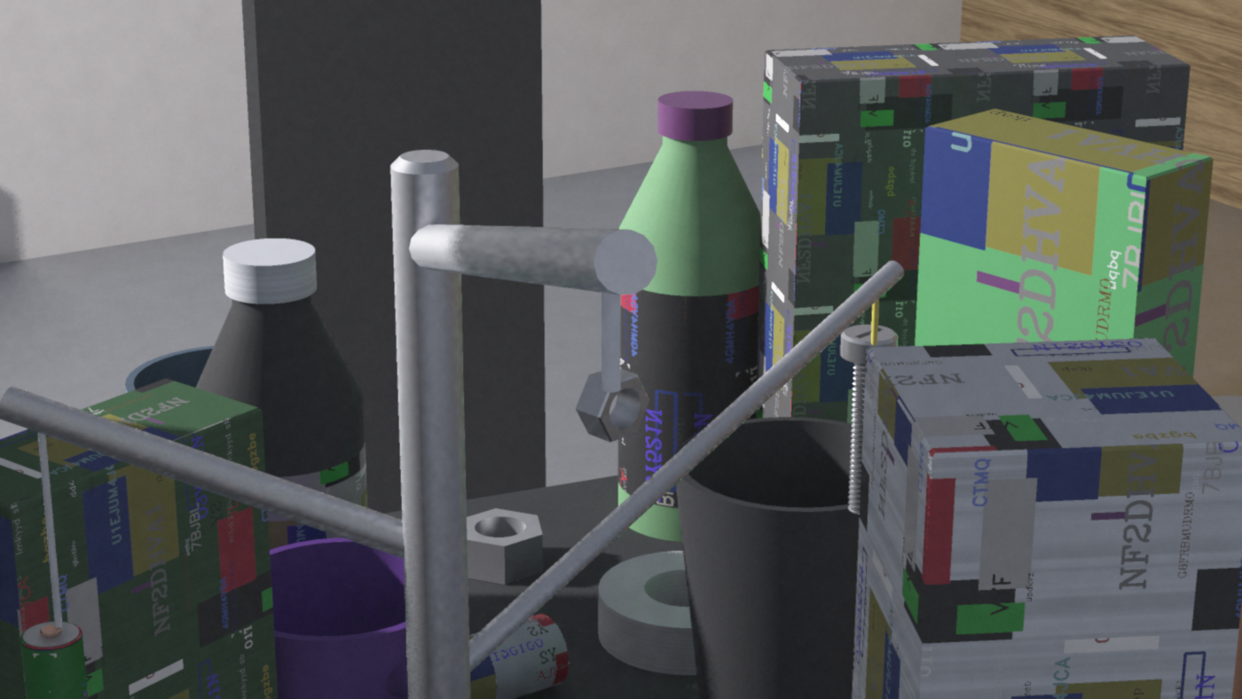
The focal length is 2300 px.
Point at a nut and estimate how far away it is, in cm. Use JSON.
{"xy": [623, 412], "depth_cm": 35.3}
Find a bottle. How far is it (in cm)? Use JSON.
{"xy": [689, 294], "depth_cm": 90.9}
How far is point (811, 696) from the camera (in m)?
0.739
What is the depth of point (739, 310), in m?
0.917
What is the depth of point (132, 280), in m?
3.881
